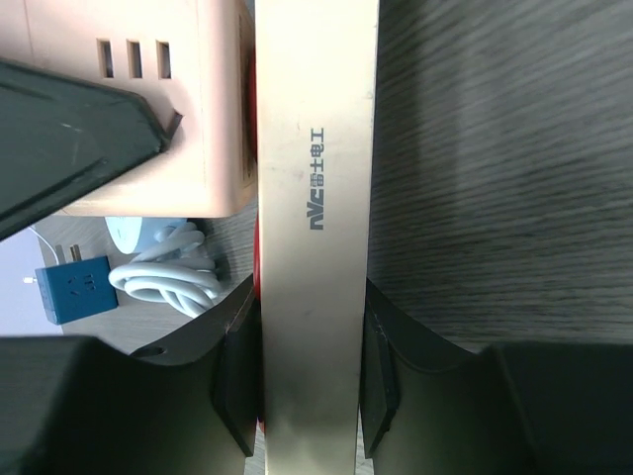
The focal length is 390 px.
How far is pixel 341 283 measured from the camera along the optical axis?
0.105 meters

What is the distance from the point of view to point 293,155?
96 mm

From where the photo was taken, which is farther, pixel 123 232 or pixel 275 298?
pixel 123 232

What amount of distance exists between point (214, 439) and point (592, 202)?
102mm

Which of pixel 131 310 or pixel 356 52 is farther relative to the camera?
pixel 131 310

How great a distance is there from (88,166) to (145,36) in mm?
30

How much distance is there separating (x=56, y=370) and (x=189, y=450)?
3.9cm

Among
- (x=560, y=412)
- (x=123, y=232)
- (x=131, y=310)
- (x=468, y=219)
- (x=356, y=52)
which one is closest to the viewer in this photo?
(x=560, y=412)

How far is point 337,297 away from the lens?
10.6cm

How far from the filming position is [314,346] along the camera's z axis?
10.9 centimetres

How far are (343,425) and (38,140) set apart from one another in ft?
0.350

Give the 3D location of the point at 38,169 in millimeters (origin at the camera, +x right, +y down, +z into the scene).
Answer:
(-58, -14, 79)

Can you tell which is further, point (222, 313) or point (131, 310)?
point (131, 310)

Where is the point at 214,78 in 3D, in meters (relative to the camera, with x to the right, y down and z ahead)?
(-0.023, -0.035, 0.086)

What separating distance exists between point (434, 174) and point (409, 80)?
31mm

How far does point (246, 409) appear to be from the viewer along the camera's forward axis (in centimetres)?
9.9

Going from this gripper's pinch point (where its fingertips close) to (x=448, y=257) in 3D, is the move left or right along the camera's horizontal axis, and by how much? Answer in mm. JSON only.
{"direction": "right", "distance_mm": 46}

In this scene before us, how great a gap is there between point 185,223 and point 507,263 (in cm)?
18.2

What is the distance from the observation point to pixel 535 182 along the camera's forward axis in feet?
0.341

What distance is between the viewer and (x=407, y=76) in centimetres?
12.5

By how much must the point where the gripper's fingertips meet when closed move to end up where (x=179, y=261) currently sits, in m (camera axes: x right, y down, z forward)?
(-0.074, -0.004, 0.065)

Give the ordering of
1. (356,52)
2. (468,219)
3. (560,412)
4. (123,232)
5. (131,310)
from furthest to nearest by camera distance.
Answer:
(131,310)
(123,232)
(468,219)
(356,52)
(560,412)

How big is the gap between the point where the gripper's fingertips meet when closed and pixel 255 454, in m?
0.164

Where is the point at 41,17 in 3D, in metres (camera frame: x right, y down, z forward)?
(-0.058, -0.046, 0.080)

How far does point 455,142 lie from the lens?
4.64 inches

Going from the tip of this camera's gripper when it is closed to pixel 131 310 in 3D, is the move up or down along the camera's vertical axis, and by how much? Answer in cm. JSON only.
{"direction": "down", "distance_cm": 5.6}

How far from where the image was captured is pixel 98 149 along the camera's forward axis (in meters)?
0.081
